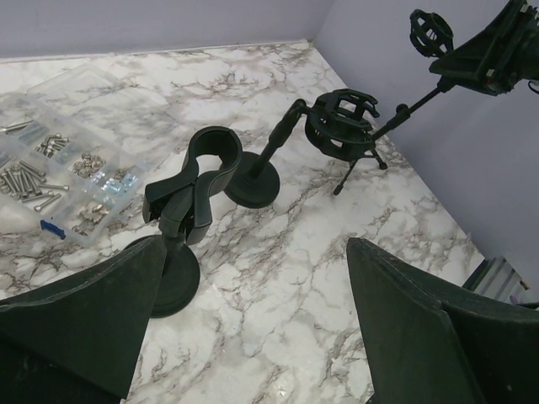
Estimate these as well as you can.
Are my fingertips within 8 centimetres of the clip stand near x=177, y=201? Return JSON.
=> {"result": false}
